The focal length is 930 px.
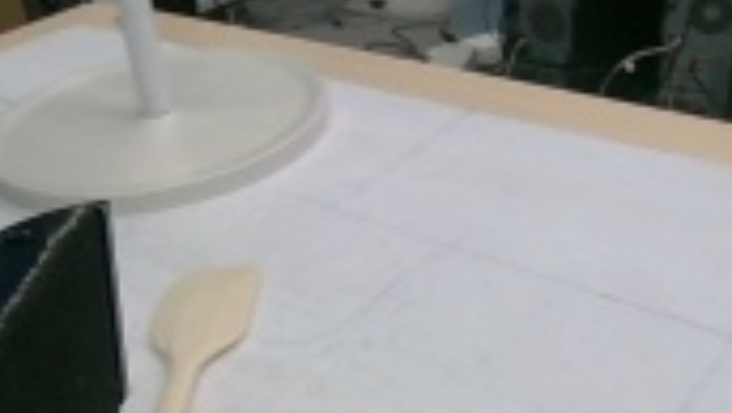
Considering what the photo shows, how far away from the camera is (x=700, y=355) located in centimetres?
34.1

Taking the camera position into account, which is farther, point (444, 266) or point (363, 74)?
point (363, 74)

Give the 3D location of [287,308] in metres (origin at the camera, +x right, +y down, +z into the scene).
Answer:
(-0.033, 0.043, 0.392)

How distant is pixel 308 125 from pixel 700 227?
21.9 cm

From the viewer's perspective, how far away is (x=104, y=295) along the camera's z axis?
3.94 inches

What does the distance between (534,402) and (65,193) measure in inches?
10.76

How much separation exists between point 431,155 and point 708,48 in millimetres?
1444

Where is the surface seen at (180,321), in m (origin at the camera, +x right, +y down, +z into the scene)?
(-0.078, 0.048, 0.387)

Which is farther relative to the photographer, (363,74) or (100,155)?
(363,74)

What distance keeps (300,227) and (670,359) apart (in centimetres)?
18.6

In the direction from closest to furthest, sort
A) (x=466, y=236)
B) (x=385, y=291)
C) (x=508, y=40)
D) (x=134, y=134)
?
(x=385, y=291), (x=466, y=236), (x=134, y=134), (x=508, y=40)

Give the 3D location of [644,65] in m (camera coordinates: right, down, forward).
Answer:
(0.558, -0.281, 1.860)

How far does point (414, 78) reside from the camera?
0.64m

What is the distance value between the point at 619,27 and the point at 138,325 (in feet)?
5.27

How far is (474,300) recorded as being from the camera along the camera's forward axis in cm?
38.3

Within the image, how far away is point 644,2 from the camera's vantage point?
6.122 feet

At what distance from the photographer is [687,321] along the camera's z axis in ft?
1.18

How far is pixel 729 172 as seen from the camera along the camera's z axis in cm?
45.5

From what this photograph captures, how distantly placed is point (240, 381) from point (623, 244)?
0.18 m

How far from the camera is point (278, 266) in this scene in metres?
0.42

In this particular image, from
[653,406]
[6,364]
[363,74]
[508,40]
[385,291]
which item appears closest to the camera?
[6,364]

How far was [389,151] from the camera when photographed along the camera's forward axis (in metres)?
0.51
